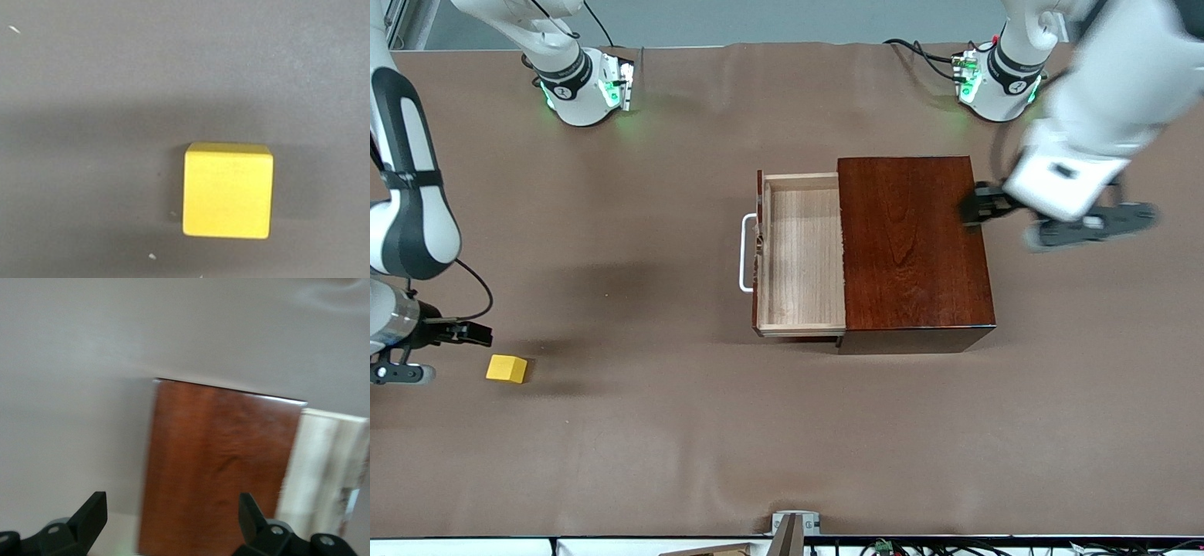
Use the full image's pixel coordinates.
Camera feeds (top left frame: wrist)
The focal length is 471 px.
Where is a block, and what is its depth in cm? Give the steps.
Position in the image: (228, 191)
Opposite edges: (185, 189), (271, 191)
Size in pixels = sqrt((271 - 185)^2 + (191 - 189)^2) = 86 px
Physical size ≈ 4.9 cm
Distance from the camera = focal length * physical size / size in pixels = 471 * 4.9 / 86 = 26.8 cm
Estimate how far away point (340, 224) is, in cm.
31.8
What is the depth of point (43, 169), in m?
0.311
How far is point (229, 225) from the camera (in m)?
0.269
